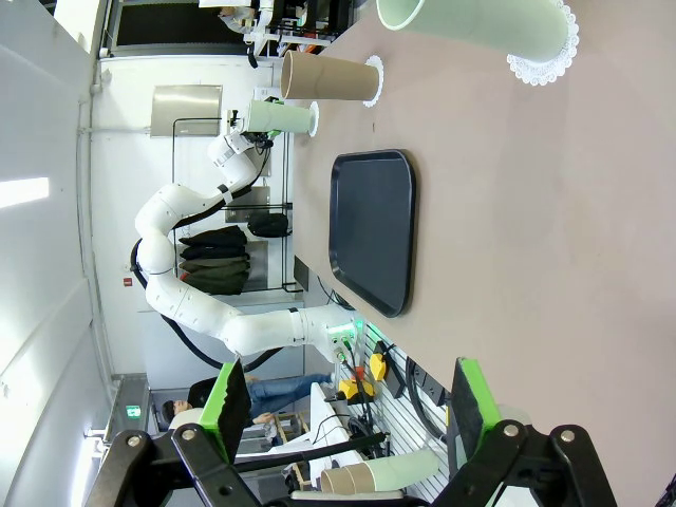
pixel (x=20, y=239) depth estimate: 213.8 cm
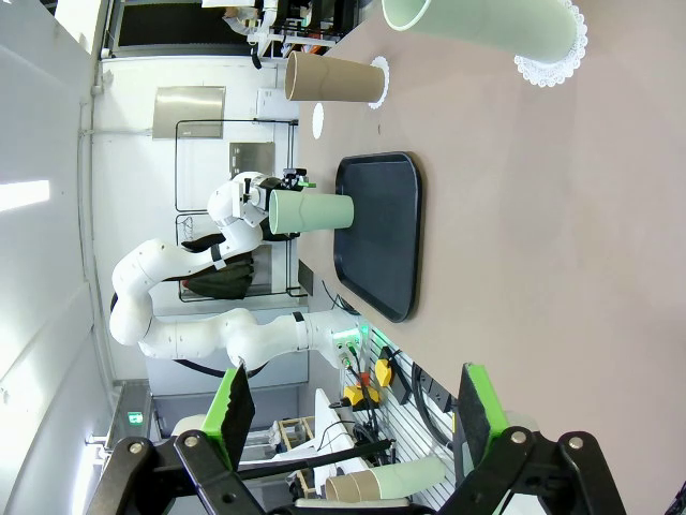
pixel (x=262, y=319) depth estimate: 427.7 cm
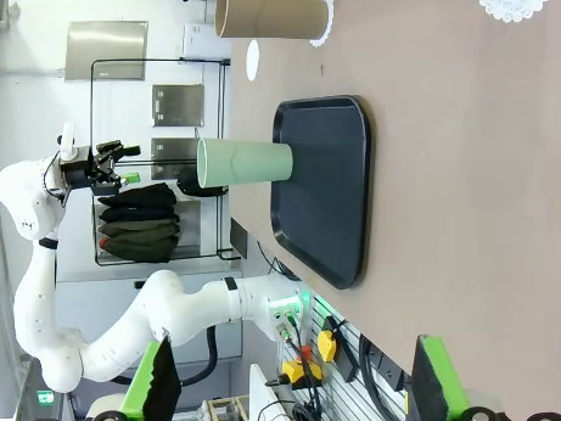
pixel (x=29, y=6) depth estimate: 362.0 cm
